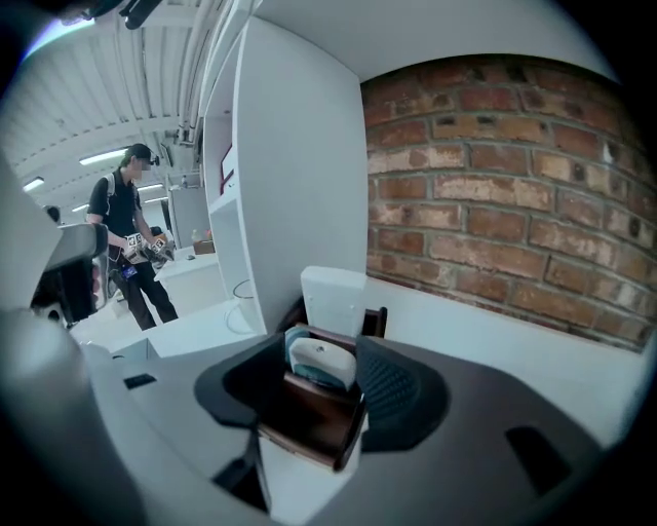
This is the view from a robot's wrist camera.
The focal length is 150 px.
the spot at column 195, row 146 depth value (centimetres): 202.0
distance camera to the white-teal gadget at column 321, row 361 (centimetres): 10.4
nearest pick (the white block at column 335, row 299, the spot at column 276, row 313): white block at column 335, row 299
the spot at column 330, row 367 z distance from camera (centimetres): 10.1
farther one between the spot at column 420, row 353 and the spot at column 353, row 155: spot at column 353, row 155
